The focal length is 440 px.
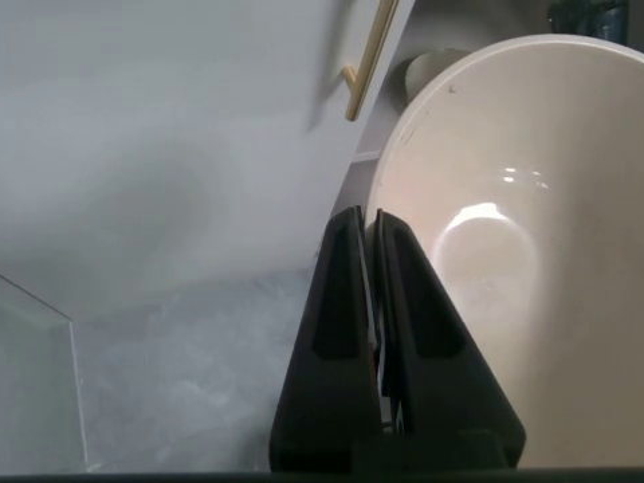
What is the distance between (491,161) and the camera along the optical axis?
16.9 centimetres

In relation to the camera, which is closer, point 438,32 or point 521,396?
point 521,396

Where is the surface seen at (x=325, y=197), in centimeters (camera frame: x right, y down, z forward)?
(0.5, -5.7, 57.1)

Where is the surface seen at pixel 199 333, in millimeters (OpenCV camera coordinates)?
(-215, 161, 774)

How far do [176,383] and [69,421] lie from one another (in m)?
0.160

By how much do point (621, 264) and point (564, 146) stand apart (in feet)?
0.176

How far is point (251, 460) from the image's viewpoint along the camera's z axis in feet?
2.414

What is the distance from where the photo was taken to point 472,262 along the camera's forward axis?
17.6cm

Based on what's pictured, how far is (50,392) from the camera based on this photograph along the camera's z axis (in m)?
0.606

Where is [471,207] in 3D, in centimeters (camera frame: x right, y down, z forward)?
(6.1, -1.4, 17.6)

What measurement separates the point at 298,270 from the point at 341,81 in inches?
20.07

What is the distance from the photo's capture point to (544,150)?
16.8cm

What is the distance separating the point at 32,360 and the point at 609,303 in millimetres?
639

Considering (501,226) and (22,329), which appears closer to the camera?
(501,226)

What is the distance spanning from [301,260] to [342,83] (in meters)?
0.459

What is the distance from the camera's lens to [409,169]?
150 mm

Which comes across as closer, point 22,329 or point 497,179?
point 497,179

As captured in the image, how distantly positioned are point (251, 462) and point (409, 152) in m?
0.730

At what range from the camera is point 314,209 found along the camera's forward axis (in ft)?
1.954

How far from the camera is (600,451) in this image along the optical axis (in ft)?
0.469

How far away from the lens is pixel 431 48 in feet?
2.003
